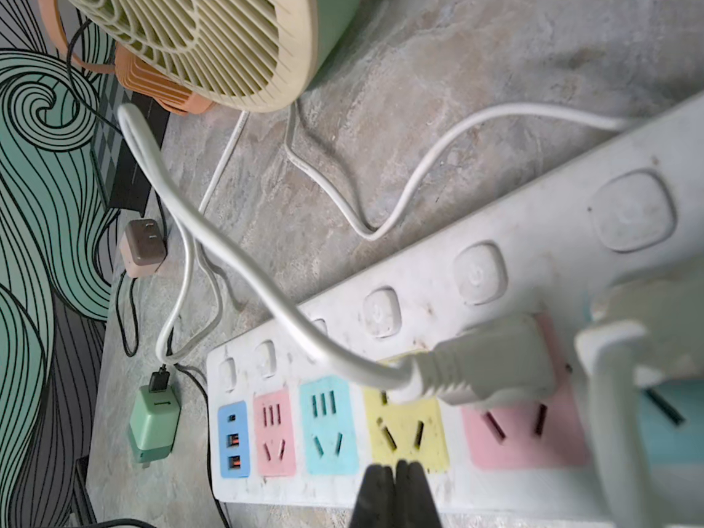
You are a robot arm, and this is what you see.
[INFO] proximity winner the spot at (99,245) vs the spot at (439,413): spot at (439,413)
[INFO] far object the yellow socket near (405,429) vs the spot at (208,489): spot at (208,489)
[INFO] the spot at (470,246) observed depth (mm): 128
[INFO] far object the spot at (127,468) vs the spot at (273,429): spot at (127,468)
[INFO] distance between the spot at (127,468) and the yellow socket near (405,429) (mm): 449
[INFO] lens-to-spot at (76,228) distance (mm): 624
